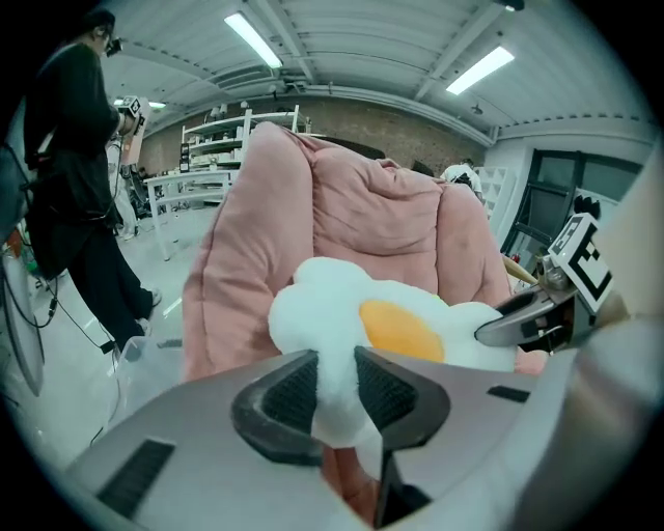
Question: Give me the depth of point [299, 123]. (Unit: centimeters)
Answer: ~228.8 cm.

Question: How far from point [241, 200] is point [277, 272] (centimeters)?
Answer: ~10.4 cm.

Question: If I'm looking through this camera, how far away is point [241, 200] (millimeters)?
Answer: ~172 mm.

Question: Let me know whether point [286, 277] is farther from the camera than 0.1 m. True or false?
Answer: True.

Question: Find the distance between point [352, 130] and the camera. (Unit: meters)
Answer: ~2.435 m.

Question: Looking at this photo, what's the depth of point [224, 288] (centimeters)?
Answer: ~13.9 cm.

